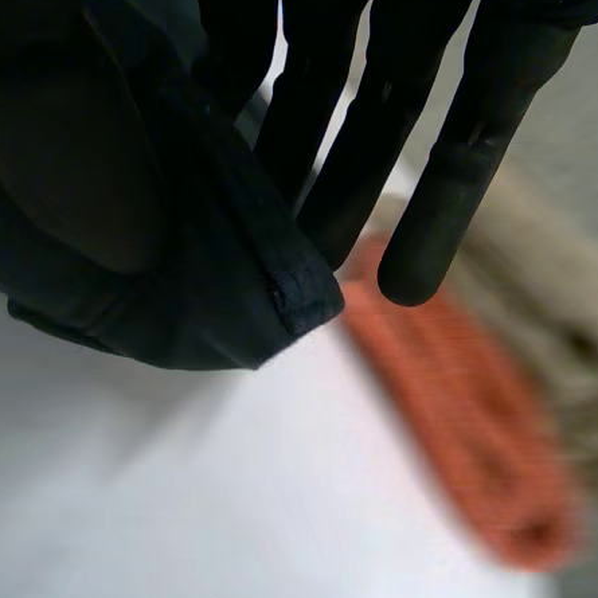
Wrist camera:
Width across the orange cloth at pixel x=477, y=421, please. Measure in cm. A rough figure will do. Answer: Somewhere near 6 centimetres.
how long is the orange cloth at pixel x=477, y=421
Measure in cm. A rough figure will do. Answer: Probably 20 centimetres.
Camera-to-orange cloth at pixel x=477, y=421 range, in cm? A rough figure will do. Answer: That's 27 centimetres.
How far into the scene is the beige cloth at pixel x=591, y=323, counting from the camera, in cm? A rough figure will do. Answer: The camera is 23 centimetres from the beige cloth at pixel x=591, y=323.
